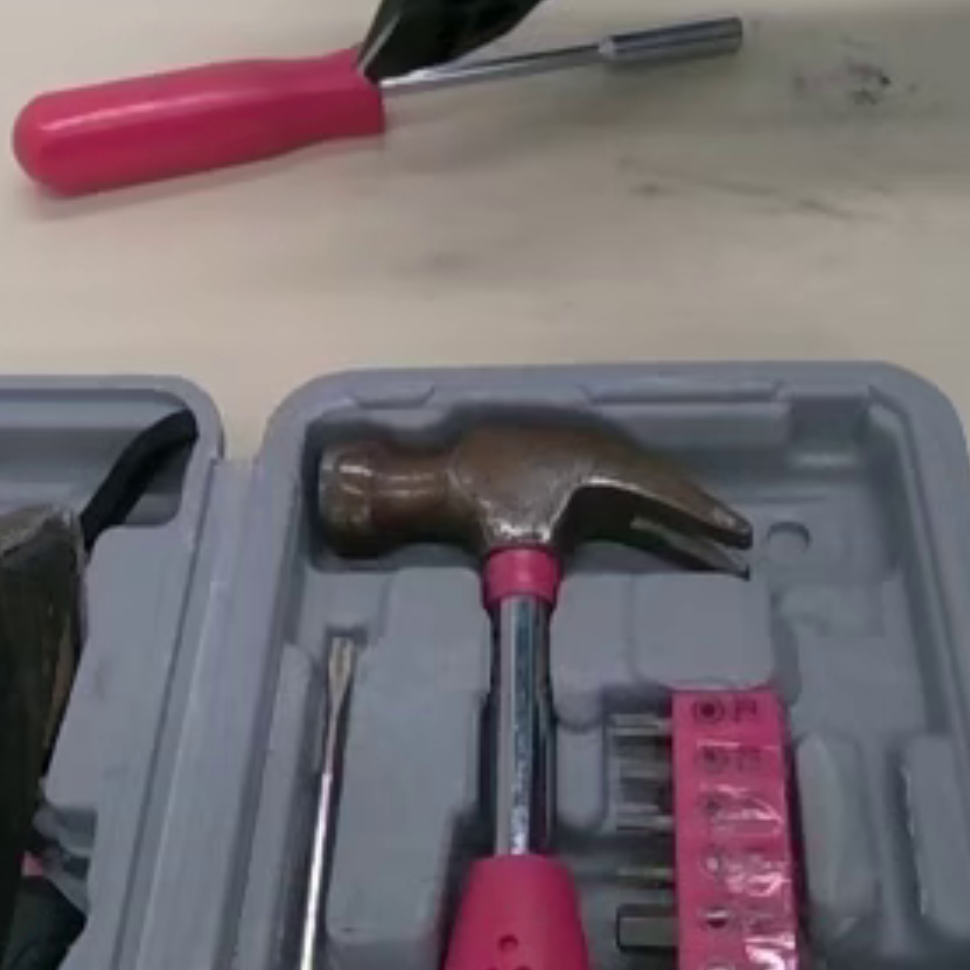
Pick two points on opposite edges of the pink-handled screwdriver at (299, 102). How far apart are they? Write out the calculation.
Actual size: about 17.3 cm
Edges: (15, 151), (740, 28)
Size in pixels = sqrt((740 - 15)^2 + (151 - 28)^2) = 735 px
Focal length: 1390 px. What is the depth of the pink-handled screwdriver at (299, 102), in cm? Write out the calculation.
Depth = focal length * actual size / size in pixels = 1390 * 17.3 / 735 = 32.7 cm
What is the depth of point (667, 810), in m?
0.20
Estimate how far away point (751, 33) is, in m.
0.34
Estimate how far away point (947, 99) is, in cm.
31.3
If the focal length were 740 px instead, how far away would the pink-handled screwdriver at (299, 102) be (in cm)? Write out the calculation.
Depth = focal length * actual size / size in pixels = 740 * 17.3 / 735 = 17.4 cm
